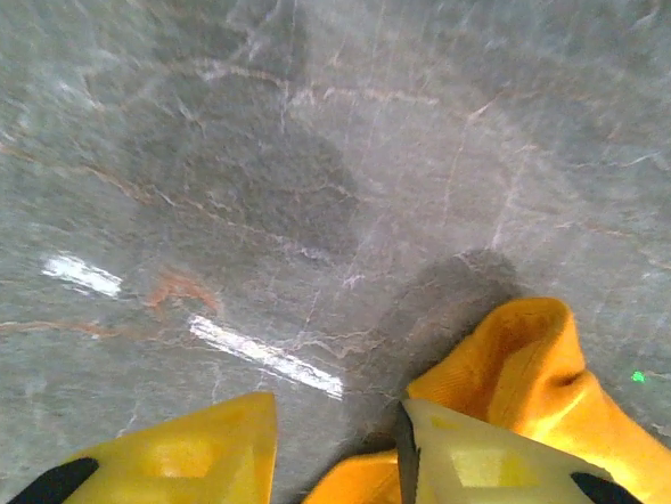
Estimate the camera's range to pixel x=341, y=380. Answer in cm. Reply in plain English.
Pixel x=341, y=380 sits about 14 cm away.
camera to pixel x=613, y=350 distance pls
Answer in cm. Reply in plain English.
That's 16 cm.
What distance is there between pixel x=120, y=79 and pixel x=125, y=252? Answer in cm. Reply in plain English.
Around 4 cm.
